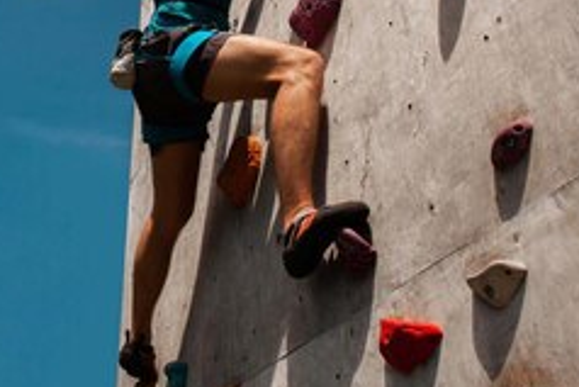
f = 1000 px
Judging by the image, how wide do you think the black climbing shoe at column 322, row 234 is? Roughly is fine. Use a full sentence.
Measured across, the black climbing shoe at column 322, row 234 comes to 8 centimeters.
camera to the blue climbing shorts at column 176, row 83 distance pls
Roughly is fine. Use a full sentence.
Seen from the camera, the blue climbing shorts at column 176, row 83 lies at a depth of 252 centimeters.
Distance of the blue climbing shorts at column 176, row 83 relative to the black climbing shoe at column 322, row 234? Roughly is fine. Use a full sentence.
The direct distance between the black climbing shoe at column 322, row 234 and the blue climbing shorts at column 176, row 83 works out to 65 centimeters.
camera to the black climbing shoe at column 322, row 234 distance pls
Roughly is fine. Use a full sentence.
The distance between the lens and the black climbing shoe at column 322, row 234 is 201 centimeters.
